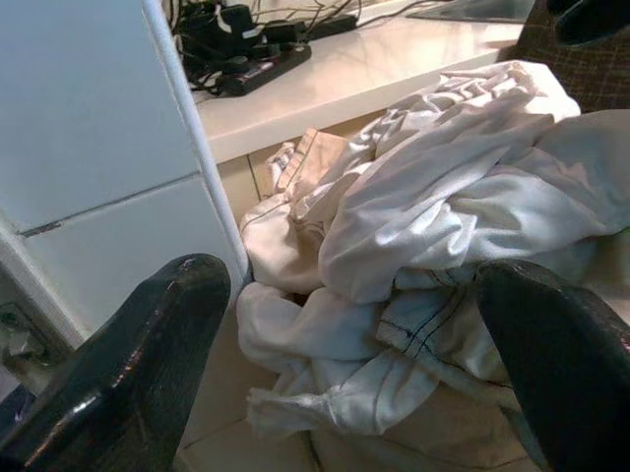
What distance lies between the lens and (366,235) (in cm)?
22.3

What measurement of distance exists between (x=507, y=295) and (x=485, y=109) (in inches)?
7.49

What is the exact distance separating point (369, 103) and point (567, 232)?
0.424 m

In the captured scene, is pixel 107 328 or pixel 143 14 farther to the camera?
pixel 143 14

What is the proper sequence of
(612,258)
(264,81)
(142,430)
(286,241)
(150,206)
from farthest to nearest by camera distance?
(264,81) > (286,241) > (150,206) > (612,258) > (142,430)

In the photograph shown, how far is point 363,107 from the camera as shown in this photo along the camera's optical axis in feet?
1.884

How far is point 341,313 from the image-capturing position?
24.9cm

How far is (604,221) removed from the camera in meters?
0.198

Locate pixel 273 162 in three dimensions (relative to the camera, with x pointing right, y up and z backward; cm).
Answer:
(-4.9, 8.0, -43.5)

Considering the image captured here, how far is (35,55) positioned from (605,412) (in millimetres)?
257

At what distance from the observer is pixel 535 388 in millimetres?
78

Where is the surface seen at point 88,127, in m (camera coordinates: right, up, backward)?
(-0.128, 0.061, -0.222)

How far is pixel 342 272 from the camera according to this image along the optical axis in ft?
0.760

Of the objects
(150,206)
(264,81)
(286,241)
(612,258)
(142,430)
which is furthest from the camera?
(264,81)

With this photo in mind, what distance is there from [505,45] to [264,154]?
0.436 meters

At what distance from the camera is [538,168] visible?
218mm

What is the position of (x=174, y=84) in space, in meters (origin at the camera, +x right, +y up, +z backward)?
(-0.084, 0.090, -0.235)

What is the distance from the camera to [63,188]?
9.05 inches

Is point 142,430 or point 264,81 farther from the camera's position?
point 264,81

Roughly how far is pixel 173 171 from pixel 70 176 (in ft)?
0.188

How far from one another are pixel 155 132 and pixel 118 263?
0.091m

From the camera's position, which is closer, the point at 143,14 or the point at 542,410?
the point at 542,410

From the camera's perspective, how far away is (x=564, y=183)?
207 mm
